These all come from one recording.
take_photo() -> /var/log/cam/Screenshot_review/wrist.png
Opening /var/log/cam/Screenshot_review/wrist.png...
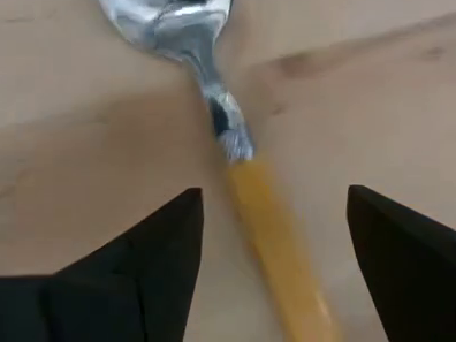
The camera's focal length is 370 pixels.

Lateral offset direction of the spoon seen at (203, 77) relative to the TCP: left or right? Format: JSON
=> {"estimate": "left"}
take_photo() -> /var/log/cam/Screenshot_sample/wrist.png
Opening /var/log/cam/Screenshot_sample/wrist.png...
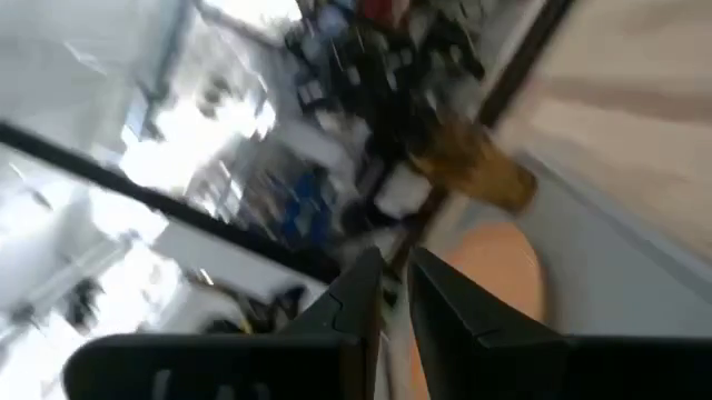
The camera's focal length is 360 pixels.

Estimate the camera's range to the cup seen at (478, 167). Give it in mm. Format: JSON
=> {"estimate_mm": 453}
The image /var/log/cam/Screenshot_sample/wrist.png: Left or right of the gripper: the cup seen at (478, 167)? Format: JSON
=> {"estimate": "right"}
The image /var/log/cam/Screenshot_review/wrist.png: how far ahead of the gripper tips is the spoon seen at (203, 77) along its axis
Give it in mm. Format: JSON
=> {"estimate_mm": 25}
